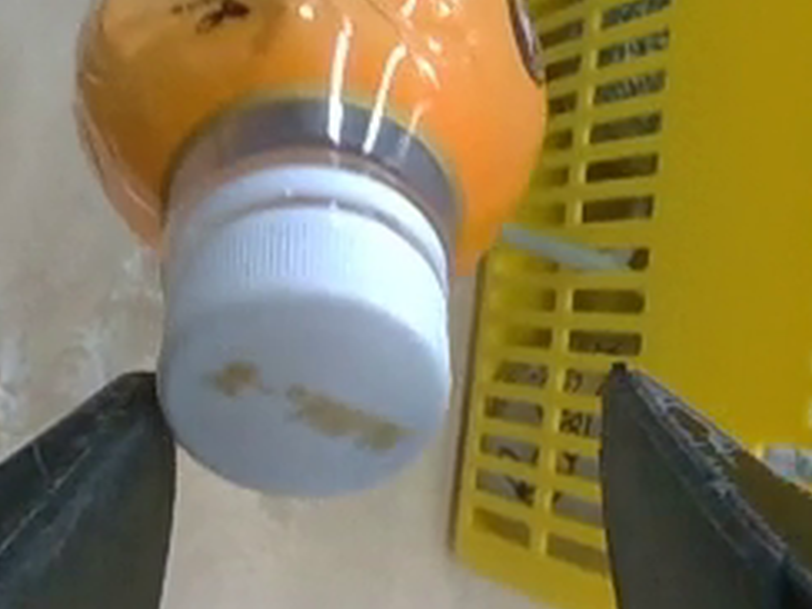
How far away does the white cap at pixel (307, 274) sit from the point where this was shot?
124mm.
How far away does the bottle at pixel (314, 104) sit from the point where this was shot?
140mm.
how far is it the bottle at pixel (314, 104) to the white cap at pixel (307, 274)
23mm.
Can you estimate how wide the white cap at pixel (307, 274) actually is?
28mm.
